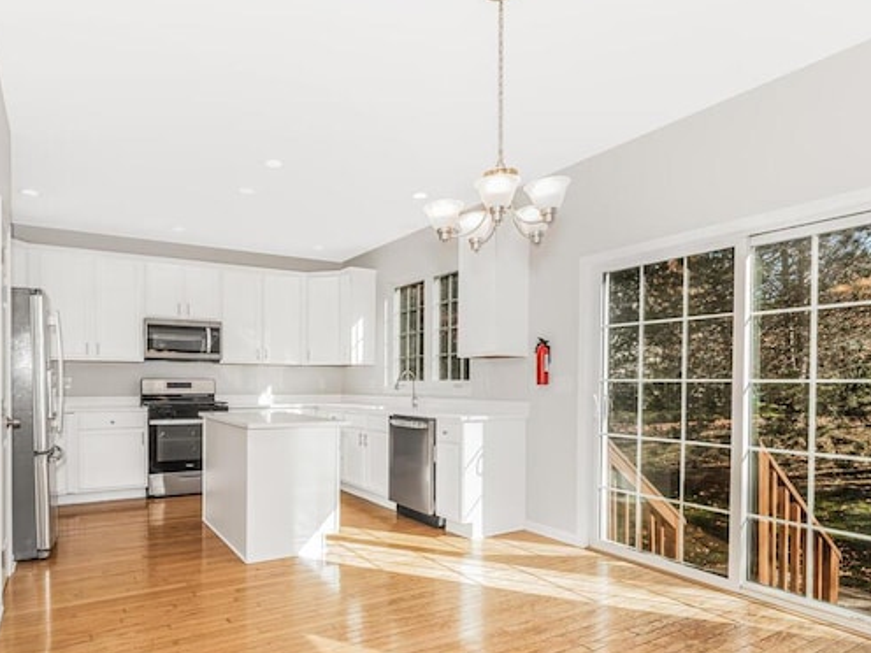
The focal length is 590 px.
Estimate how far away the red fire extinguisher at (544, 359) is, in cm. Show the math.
Endpoints: (543, 338), (543, 386)
Physical size ≈ 36.0 cm
Size in pixels = 386 - 338 = 48 px
Depth = focal length × physical size / size in pixels = 590 × 36.0 / 48 = 442.5 cm
